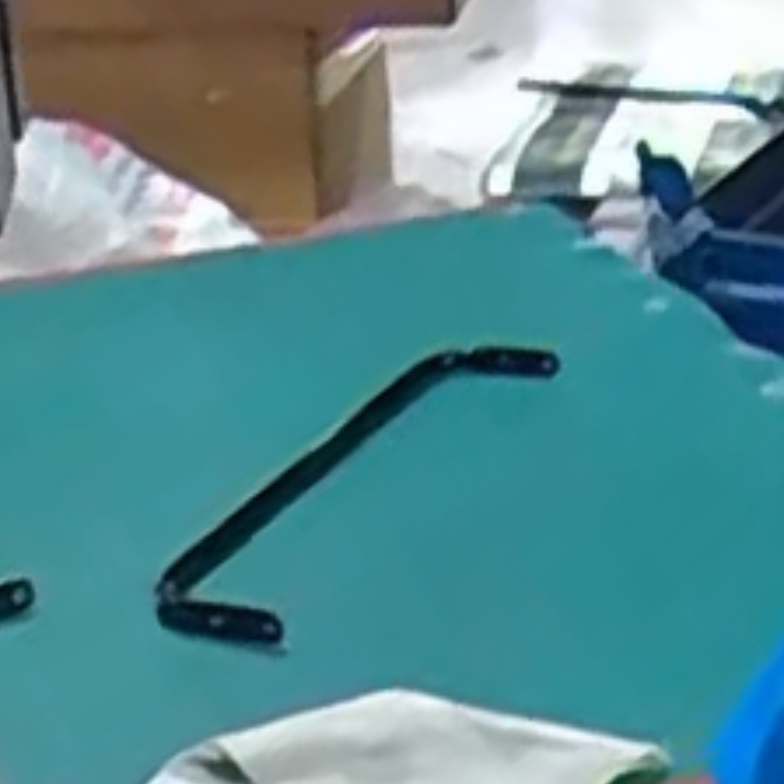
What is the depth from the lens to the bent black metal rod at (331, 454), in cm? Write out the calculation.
Edges: (199, 639), (501, 343)
Physical size across the line of sight: about 24.5 cm
Size in the image = sqrt((501 - 199)^2 + (639 - 343)^2) = 423 px
Focal length: about 2040 px
Depth = focal length * physical size / size in the image = 2040 * 24.5 / 423 = 118.2 cm
